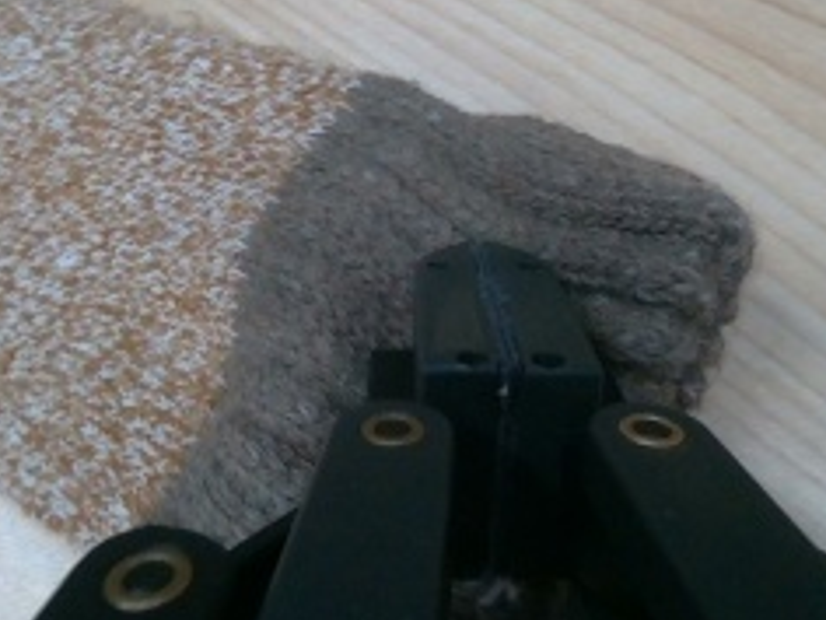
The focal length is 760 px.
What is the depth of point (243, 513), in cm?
9.5
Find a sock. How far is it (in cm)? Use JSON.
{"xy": [78, 285], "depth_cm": 12.3}
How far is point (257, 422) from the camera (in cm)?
9.8
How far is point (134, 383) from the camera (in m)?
0.110
